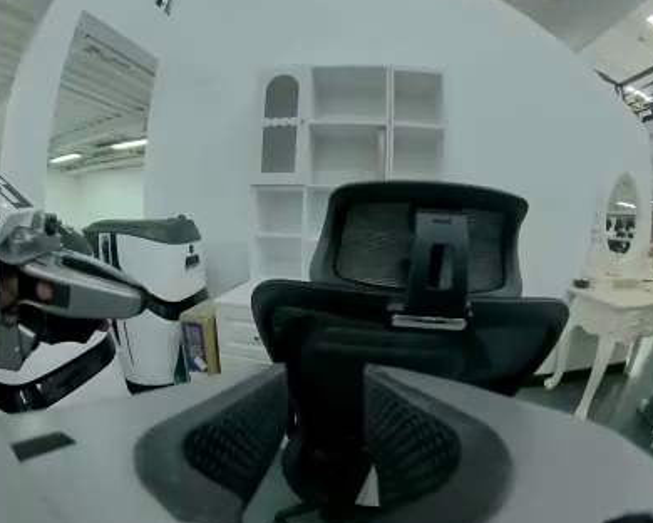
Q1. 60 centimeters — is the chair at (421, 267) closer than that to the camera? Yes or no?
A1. Yes

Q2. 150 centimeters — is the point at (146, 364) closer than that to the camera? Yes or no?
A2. Yes

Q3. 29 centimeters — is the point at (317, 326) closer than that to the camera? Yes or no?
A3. No

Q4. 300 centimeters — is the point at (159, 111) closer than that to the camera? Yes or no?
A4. Yes

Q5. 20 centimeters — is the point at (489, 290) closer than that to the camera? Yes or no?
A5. No

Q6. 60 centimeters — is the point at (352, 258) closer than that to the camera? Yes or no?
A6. Yes

